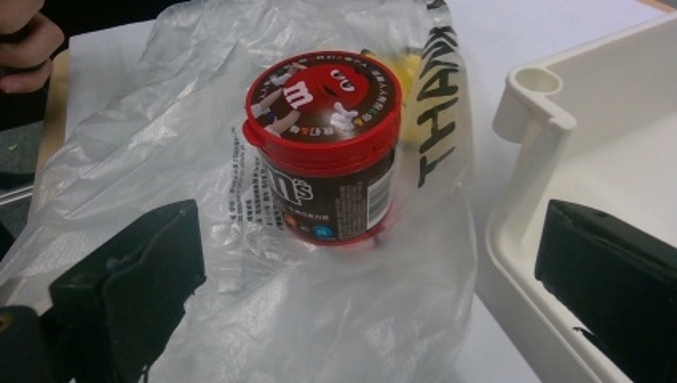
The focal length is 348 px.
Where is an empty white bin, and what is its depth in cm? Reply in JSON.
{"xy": [534, 112], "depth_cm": 12.3}
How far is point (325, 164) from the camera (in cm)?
12.9
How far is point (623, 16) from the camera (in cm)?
30.4
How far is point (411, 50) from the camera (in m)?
0.251
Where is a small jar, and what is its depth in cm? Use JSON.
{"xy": [325, 147], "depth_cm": 12.3}
